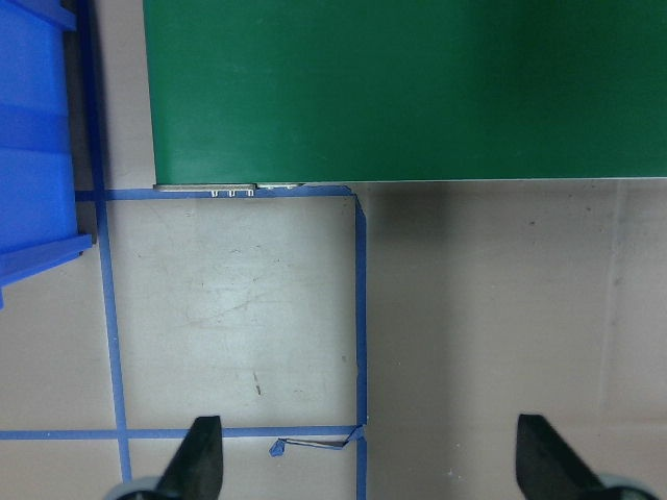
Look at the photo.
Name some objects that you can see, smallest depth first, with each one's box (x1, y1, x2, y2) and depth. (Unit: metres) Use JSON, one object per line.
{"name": "green board", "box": [144, 0, 667, 184], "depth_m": 0.364}
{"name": "blue plastic bin", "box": [0, 0, 92, 308], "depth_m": 0.386}

